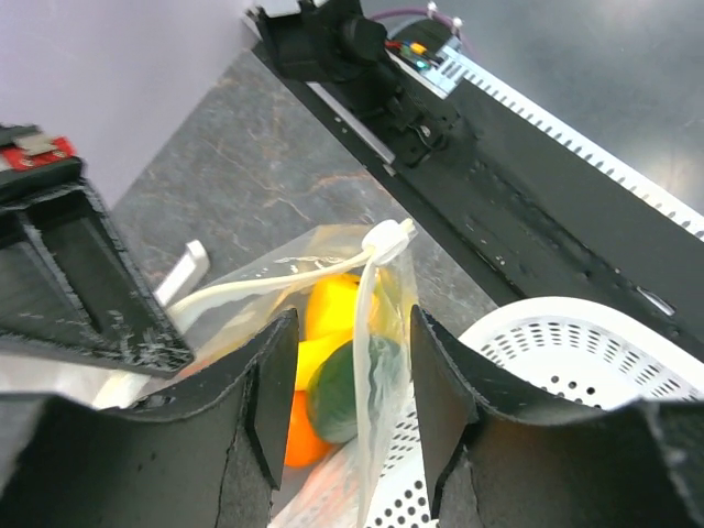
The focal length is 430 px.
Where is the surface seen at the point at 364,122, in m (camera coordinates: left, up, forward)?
(-0.007, 0.155, 0.467)

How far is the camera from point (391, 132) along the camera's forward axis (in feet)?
1.457

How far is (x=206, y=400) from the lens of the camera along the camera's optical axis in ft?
0.242

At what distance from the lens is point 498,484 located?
0.058 meters

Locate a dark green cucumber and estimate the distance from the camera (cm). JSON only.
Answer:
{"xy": [341, 385], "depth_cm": 28.6}

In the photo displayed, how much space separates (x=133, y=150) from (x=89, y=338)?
1.984 ft

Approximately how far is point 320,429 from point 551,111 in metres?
0.327

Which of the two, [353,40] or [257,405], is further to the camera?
[353,40]

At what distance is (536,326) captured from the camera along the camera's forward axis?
275 mm

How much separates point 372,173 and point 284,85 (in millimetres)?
201

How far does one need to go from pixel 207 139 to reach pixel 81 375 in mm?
421

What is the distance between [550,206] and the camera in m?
0.356

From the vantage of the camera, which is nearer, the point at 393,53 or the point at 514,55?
the point at 514,55

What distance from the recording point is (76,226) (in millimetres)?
161

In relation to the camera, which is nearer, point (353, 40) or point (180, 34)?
point (353, 40)

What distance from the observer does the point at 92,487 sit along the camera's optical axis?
3.9cm

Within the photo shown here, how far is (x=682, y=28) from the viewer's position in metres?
0.343

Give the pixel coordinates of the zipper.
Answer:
[301, 275]

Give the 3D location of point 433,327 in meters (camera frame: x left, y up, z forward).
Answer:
(-0.021, -0.017, 0.122)
